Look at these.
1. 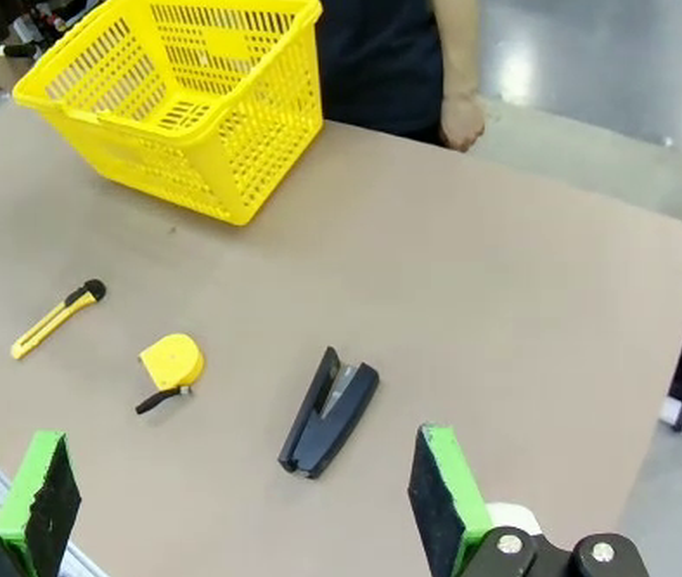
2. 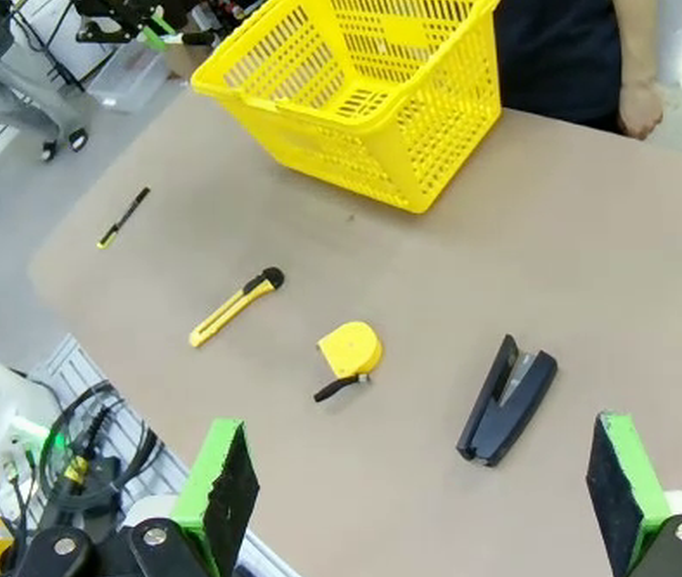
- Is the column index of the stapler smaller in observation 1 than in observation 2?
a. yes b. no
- a
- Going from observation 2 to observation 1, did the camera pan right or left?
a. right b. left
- a
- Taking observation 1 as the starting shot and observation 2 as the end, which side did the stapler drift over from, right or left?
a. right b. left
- b
